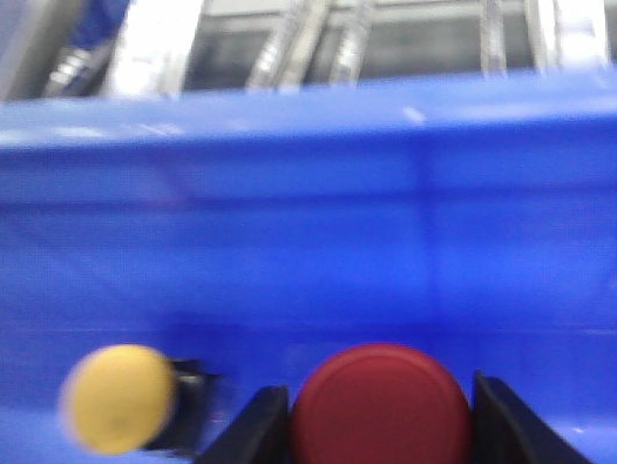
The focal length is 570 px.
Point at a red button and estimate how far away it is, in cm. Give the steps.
Location: (381, 431)
Edges: (290, 439), (470, 439)
Span in pixels = 470 - 290 = 180 px
Real span ~ 2.9 cm
Distance from the camera = focal length * real span / span in pixels = 570 * 2.9 / 180 = 9.2 cm
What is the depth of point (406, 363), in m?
0.106
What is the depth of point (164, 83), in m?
0.389
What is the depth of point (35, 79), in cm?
40.2
